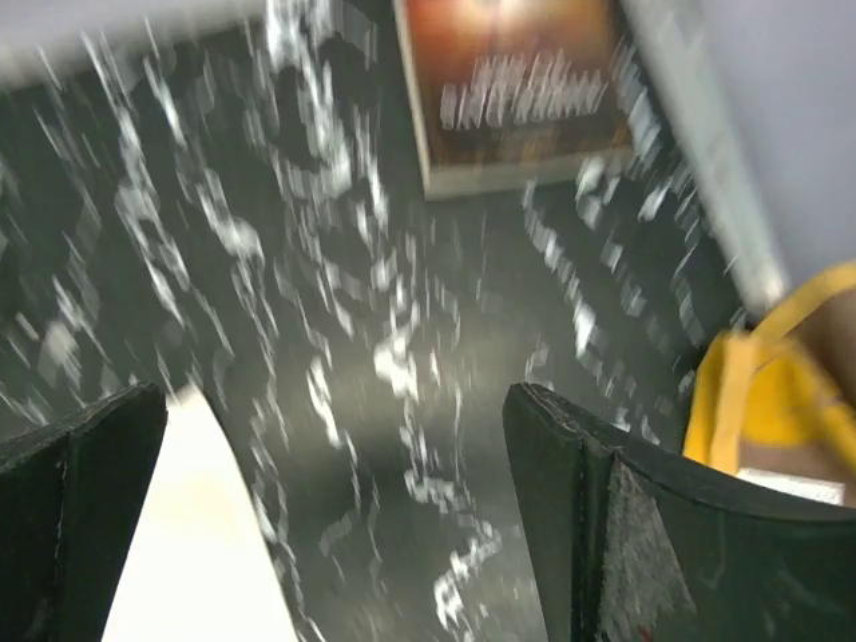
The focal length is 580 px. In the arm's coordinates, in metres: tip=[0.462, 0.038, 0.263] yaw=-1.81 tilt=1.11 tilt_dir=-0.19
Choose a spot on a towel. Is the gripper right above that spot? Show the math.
Towel: at (811, 408)
Spot straight below the gripper: (378, 434)
Gap right in the image ≈ 0.252 m
Gap up in the image ≈ 0.011 m
Image right, in the arm's axes = (cos(yaw), sin(yaw)) = (cos(-1.81), sin(-1.81)) = (-0.237, -0.972)
Image up, in the arm's axes = (-sin(yaw), cos(yaw)) = (0.972, -0.237)
Move = gap right × image right + gap up × image up = 0.252 × (-0.237, -0.972) + 0.011 × (0.972, -0.237) = (-0.049, -0.248) m
New position = tip + move = (0.462, 0.038) + (-0.049, -0.248) = (0.413, -0.210) m
Length of the move = √((-0.049)² + (-0.248)²) = 0.253 m
Lined up (within 0.02 m)? 0.253 ≥ 0.02, so no
